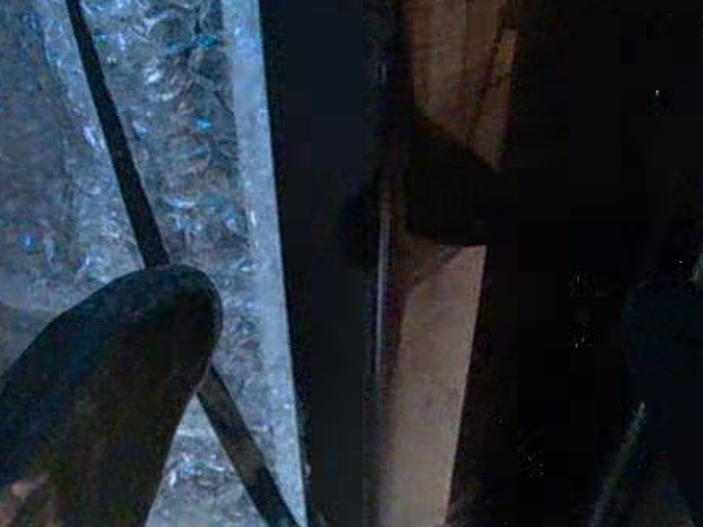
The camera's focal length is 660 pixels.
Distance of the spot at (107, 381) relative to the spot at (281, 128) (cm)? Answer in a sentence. It comes to 3.8 cm.
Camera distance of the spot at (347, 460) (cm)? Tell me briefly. Estimated at 12.0 cm.
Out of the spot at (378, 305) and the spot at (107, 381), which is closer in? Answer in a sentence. The spot at (107, 381) is the nearer one.
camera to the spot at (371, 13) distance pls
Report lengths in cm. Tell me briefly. About 7.4 cm.
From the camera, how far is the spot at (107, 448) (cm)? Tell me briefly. 6.8 cm.
